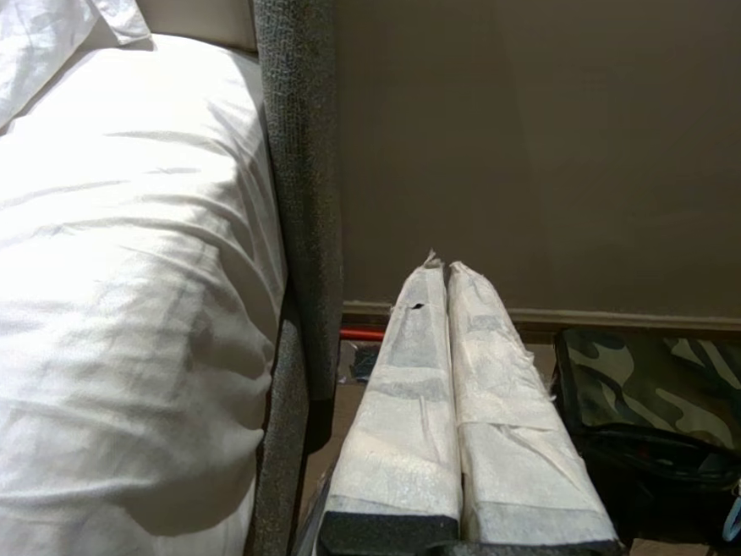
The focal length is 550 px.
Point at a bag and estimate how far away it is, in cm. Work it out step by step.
Location: (675, 405)
Edges: (672, 541), (683, 339)
Size in pixels = √((683 - 672)² + (541 - 339)²) = 202 px
Actual size ≈ 29.2 cm
Distance from the camera = focal length · actual size / size in pixels = 550 · 29.2 / 202 = 79.5 cm
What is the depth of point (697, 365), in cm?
79.0
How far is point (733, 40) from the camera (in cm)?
68.1
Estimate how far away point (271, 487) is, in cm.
54.1
